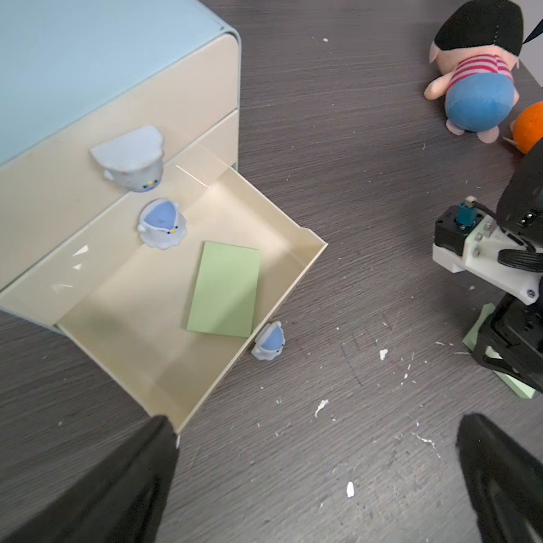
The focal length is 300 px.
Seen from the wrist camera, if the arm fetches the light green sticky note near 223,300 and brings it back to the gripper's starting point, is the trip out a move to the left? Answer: Yes
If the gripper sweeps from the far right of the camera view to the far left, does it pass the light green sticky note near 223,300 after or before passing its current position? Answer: After
